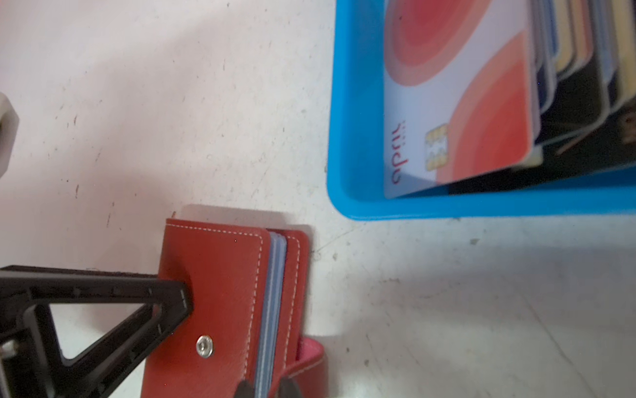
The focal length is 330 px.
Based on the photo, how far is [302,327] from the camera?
0.138 m

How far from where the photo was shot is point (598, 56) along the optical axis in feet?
0.264

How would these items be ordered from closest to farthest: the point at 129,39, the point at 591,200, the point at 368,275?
1. the point at 591,200
2. the point at 368,275
3. the point at 129,39

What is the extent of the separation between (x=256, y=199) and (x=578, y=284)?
0.119m

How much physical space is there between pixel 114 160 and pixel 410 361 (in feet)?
0.726

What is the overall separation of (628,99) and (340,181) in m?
0.060

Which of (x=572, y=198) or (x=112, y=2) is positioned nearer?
(x=572, y=198)

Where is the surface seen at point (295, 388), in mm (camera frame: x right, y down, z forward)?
(-6, 47, 85)

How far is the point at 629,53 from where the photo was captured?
0.079m

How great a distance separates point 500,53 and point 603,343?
0.079 m

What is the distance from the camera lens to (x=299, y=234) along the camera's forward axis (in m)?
0.142

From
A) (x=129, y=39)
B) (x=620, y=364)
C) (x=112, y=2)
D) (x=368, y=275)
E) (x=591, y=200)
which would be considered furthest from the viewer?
(x=112, y=2)

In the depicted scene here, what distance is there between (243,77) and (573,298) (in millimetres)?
161

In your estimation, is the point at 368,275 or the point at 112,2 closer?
the point at 368,275

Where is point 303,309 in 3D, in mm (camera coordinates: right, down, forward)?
(-7, 44, 139)

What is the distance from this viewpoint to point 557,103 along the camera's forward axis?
8.5 cm

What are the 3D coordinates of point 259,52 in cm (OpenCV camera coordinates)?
(-3.3, -7.4, 17.6)

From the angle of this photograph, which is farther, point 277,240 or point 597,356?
point 277,240

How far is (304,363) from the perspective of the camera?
0.372ft

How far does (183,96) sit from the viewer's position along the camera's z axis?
0.197 metres

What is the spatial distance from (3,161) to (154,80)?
11.0 centimetres

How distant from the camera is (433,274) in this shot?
4.82 inches

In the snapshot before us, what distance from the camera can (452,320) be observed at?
0.118 metres
